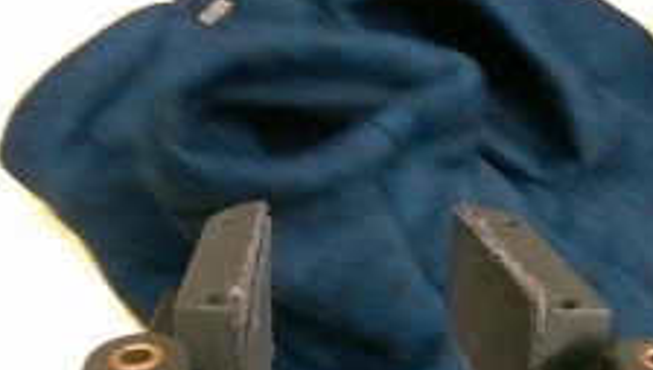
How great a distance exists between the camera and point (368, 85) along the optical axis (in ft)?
0.59

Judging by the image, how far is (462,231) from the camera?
105mm

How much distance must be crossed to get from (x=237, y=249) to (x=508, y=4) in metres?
0.15

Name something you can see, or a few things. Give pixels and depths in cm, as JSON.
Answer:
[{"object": "folded cloth", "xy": [505, 112], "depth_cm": 21.2}]

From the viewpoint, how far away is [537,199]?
202mm

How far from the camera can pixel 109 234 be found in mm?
175

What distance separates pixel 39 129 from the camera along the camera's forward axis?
0.584 ft

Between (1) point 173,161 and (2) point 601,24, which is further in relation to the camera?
(2) point 601,24

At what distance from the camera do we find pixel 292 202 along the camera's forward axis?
160 millimetres

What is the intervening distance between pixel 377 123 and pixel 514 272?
9.5 cm

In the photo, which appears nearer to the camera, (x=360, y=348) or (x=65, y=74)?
(x=360, y=348)

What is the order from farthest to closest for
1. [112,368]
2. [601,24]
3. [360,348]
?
[601,24]
[360,348]
[112,368]

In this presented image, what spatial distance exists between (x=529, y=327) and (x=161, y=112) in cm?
12.1

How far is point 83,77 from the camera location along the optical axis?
18.3cm

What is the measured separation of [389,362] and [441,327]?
15mm

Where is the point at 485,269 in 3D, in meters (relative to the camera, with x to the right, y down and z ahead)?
(0.023, 0.012, 0.092)

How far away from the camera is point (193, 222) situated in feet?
0.54

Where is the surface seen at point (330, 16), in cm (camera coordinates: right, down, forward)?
(0.1, -5.2, 20.0)
